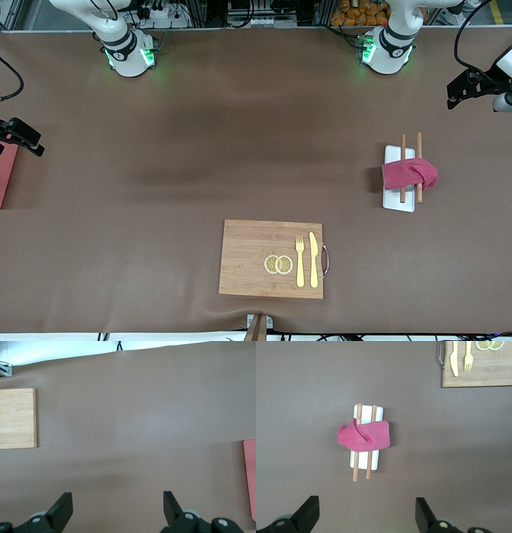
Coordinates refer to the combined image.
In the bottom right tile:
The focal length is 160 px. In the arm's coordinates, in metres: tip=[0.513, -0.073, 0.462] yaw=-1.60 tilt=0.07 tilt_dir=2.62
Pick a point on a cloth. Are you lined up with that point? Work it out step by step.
Cloth: pixel (364, 436)
Spot straight below the gripper: (378, 448)
Offset right in the picture ≈ -0.038 m
Offset up in the picture ≈ 0.039 m
Picture right, in the arm's axes = (cos(yaw), sin(yaw)) = (cos(-1.60), sin(-1.60)) = (-0.029, -1.000)
Picture up, in the arm's axes = (-sin(yaw), cos(yaw)) = (1.000, -0.029)
Move = offset right × picture right + offset up × picture up = -0.038 × (-0.029, -1.000) + 0.039 × (1.000, -0.029) = (0.040, 0.037) m
New position = tip + move = (0.513, -0.073) + (0.040, 0.037) = (0.553, -0.036) m
Length of the move = √(0.040² + 0.037²) = 0.054 m
Lined up (within 0.02 m)? 0.054 ≥ 0.02, so no
